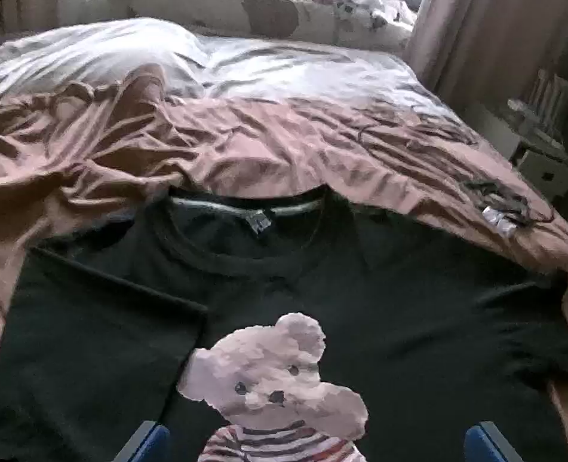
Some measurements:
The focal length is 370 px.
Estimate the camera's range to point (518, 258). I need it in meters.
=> 0.438
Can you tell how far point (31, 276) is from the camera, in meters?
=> 0.306
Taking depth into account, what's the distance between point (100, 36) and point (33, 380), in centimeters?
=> 81.6
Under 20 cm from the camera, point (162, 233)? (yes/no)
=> no
